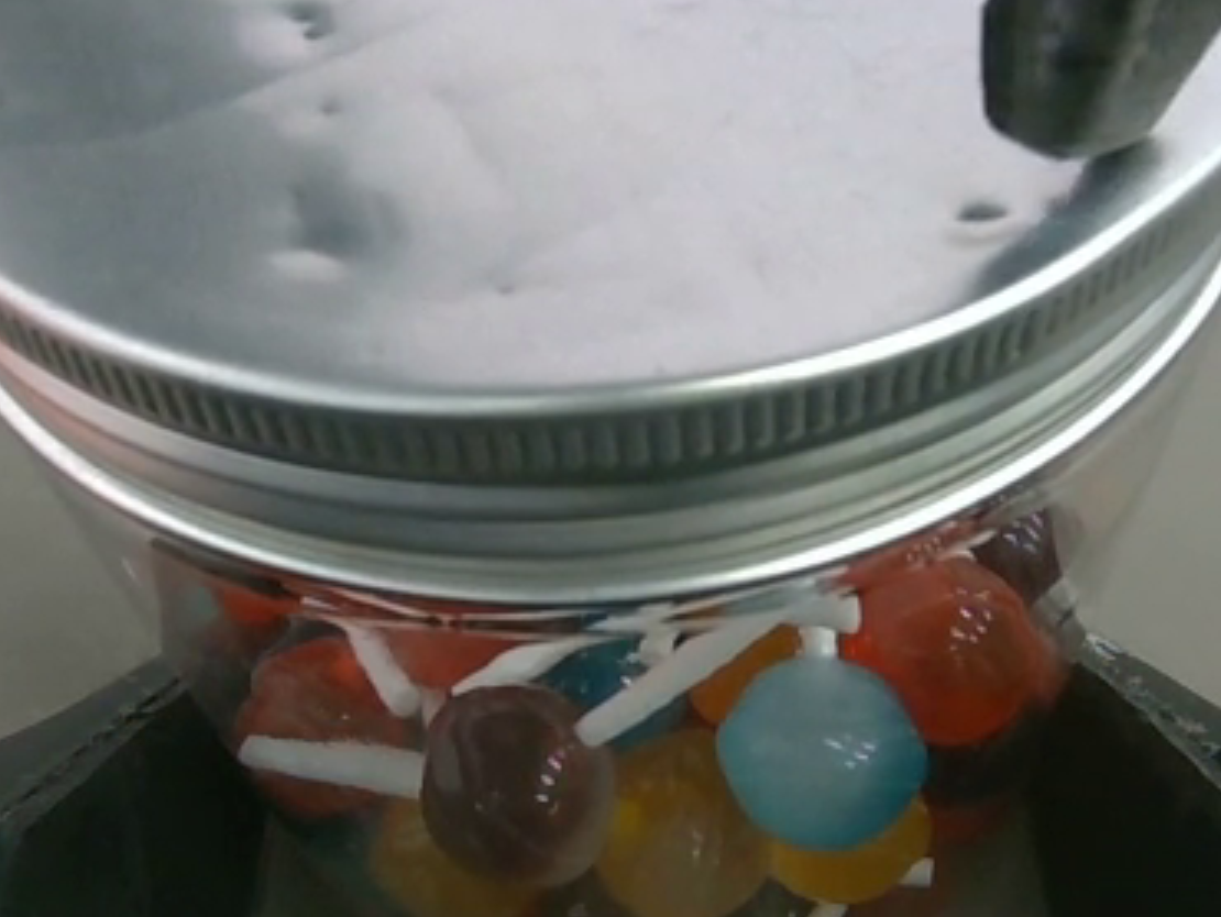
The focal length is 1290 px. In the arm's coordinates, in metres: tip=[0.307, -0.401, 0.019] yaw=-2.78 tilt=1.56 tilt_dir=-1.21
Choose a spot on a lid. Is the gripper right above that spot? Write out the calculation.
Lid: pixel (417, 117)
Going straight down, the gripper lands at: (645, 649)
Gap right in the image ≈ -0.003 m
Gap up in the image ≈ -0.028 m (measured parallel to the ground, though from here the point appears above the landing spot)
Image right, in the arm's axes = (cos(yaw), sin(yaw)) = (cos(-2.78), sin(-2.78)) = (-0.935, -0.354)
Image up, in the arm's axes = (-sin(yaw), cos(yaw)) = (0.354, -0.935)
Move = gap right × image right + gap up × image up = -0.003 × (-0.935, -0.354) + (-0.028) × (0.354, -0.935) = (-0.007, 0.027) m
New position = tip + move = (0.307, -0.401) + (-0.007, 0.027) = (0.300, -0.374) m
Distance to move = √((-0.007)² + 0.027²) = 0.028 m
Lined up (within 0.02 m)? 0.028 ≥ 0.02, so no
